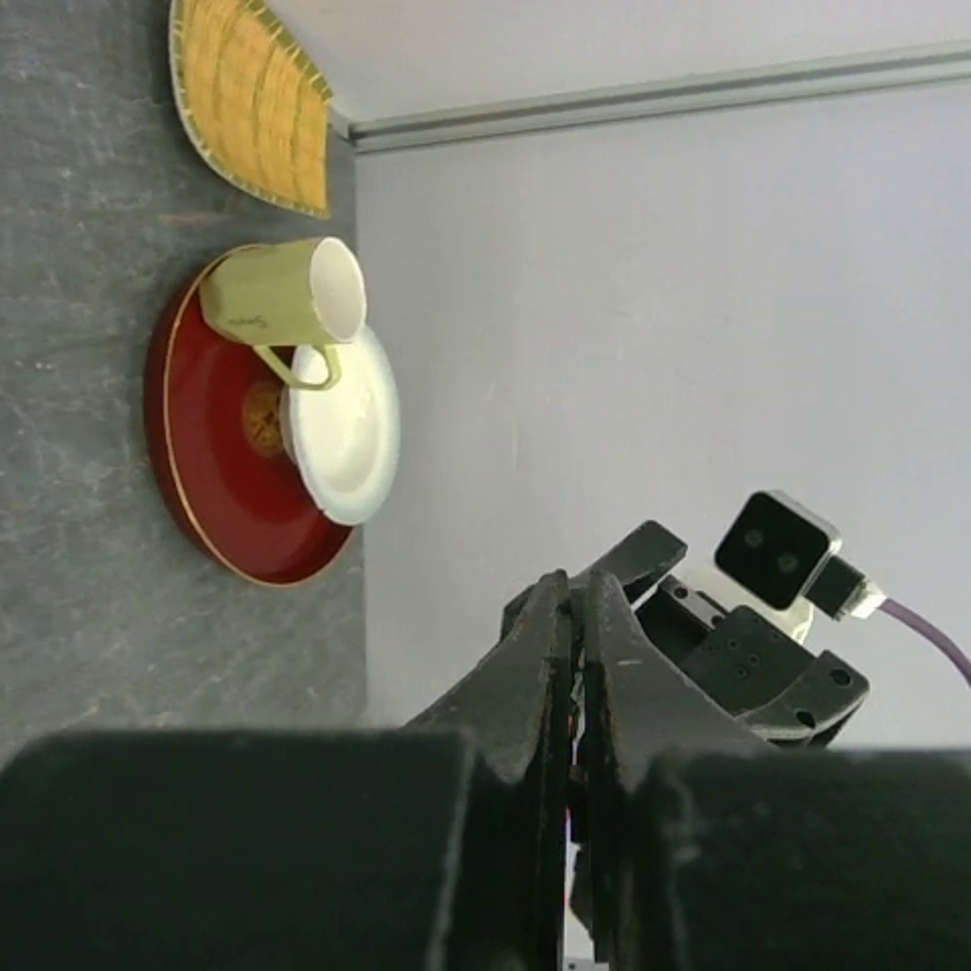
The pale yellow mug width? No need to be exact.

Around 11cm.

Which is nearer in depth, the pale yellow mug or the white plate near (340, 429)?

The pale yellow mug.

How far is the pale yellow mug near (286, 294) away from the white plate near (340, 429)? No need to be exact.

Around 22cm.

